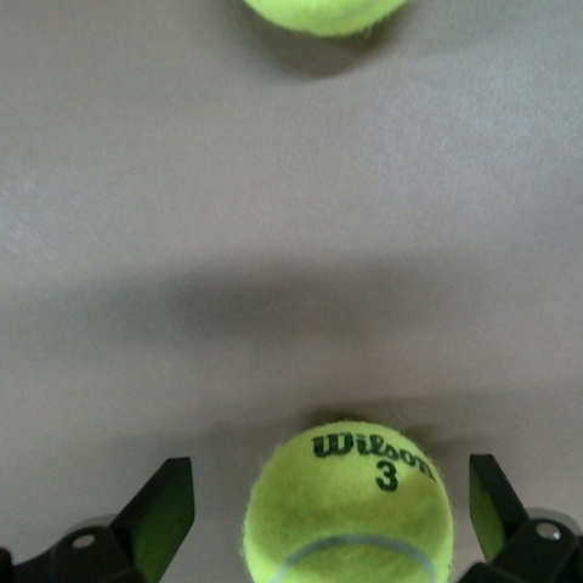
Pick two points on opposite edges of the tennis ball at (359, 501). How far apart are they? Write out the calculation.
True span ≈ 6.3 cm
Edge pixels: (249, 501), (450, 501)
Span in the image = 450 - 249 = 201 px
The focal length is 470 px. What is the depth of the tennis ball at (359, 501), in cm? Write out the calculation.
Distance = focal length * true span / span in the image = 470 * 6.3 / 201 = 14.7 cm
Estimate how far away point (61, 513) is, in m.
0.19
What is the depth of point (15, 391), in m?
0.18
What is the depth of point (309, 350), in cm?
17.8
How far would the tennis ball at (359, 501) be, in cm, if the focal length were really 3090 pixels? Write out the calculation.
Distance = focal length * true span / span in the image = 3090 * 6.3 / 201 = 96.9 cm
